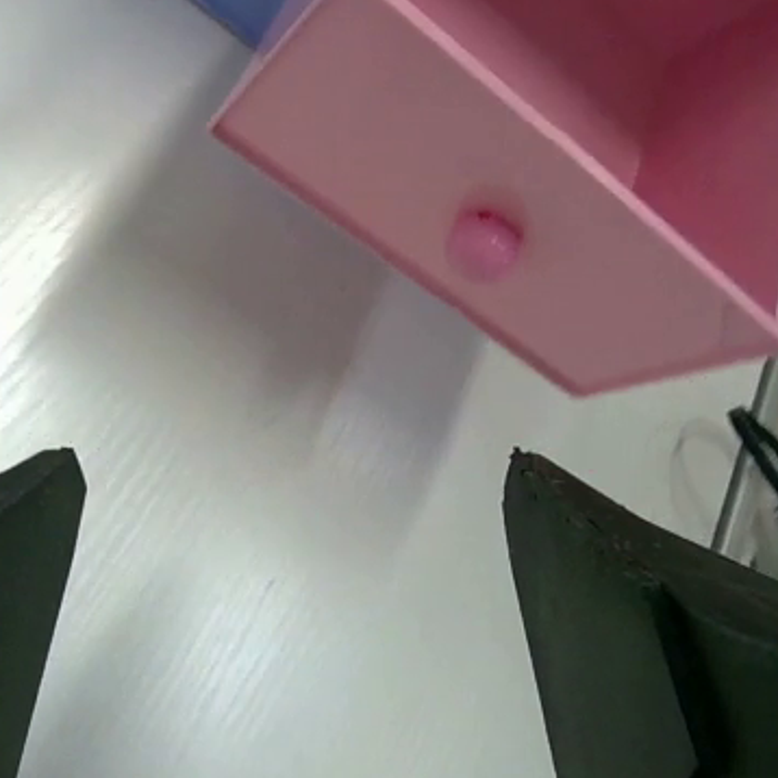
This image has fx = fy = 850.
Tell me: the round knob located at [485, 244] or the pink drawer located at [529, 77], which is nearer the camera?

the round knob

